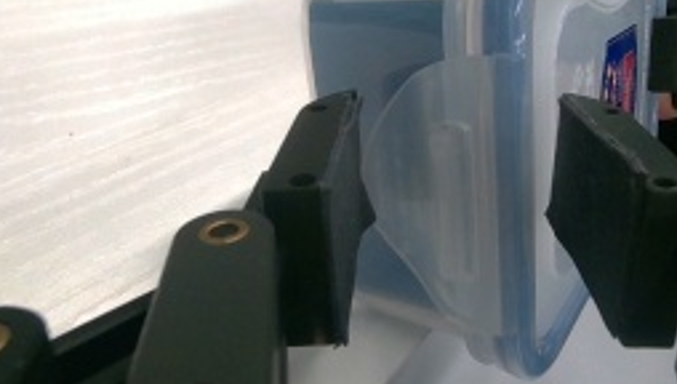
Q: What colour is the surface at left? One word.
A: White
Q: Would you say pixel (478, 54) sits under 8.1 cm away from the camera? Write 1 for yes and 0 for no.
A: 0
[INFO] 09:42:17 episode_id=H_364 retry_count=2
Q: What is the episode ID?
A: H_364
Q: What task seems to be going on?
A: Gripping a plastic box by its lid edge
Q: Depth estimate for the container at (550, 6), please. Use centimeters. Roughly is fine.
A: Approximately 12 cm
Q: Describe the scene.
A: Two black gripper jaws reach in on either side of the edge of a clear, blue-tinted plastic box with a clip-on lid flap. A dark blue and red label is partly visible on the box at the upper right. A bright white, faintly streaked surface fills the left side.
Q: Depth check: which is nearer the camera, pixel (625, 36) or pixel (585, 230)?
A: Pixel (585, 230)
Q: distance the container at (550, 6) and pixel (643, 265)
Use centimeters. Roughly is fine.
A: Approximately 6 cm
